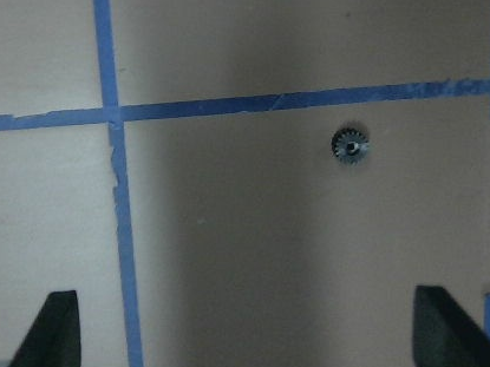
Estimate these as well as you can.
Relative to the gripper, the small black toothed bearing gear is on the right.
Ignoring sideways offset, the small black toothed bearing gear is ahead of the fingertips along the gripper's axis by 0.194 meters.
